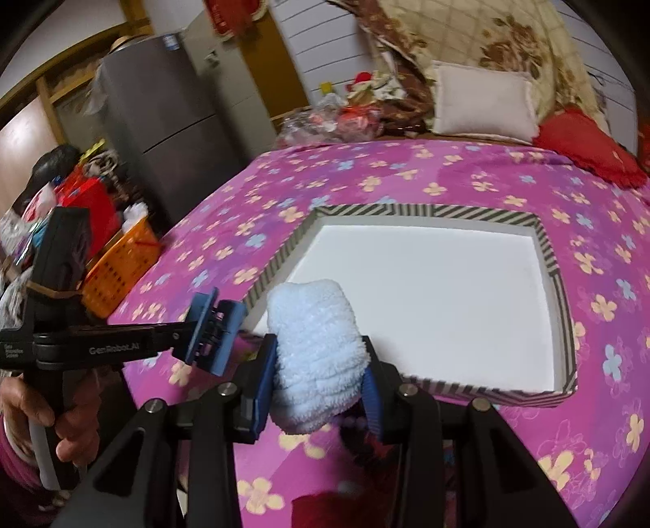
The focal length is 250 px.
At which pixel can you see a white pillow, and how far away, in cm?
(483,101), 53.7 cm

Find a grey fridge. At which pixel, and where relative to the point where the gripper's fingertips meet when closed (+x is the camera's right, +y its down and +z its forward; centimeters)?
(162,121), offset (-81.7, -88.0, 82.8)

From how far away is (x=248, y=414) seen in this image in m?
0.068

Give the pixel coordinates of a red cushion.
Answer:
(585, 146)

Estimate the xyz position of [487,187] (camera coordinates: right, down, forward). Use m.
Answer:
(0.307, -0.160, 0.338)

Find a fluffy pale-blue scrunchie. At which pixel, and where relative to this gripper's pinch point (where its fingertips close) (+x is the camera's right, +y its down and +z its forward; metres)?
[317, 358], offset (0.000, -0.004, -0.031)

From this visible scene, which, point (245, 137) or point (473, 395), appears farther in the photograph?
point (245, 137)

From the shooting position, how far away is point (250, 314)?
10.91 inches

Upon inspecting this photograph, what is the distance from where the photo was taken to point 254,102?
131.1cm

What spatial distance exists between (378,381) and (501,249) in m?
0.263

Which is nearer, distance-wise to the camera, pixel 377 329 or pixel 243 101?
pixel 377 329

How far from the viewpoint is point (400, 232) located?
1.048 feet

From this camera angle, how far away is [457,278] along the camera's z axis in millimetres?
236

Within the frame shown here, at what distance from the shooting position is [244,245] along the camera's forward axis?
0.444 metres

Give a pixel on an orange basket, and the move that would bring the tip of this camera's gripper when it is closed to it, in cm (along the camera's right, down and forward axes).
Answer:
[118, 264], offset (-48.7, -7.0, 35.0)

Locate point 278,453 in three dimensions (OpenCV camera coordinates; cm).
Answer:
(-3.0, 14.9, 17.1)

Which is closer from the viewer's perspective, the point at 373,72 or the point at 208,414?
the point at 208,414

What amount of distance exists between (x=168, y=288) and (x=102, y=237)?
269 mm

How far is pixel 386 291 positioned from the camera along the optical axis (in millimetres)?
259

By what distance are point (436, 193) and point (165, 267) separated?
1.944 ft

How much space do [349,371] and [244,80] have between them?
70.75 inches

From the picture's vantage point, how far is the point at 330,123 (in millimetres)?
888
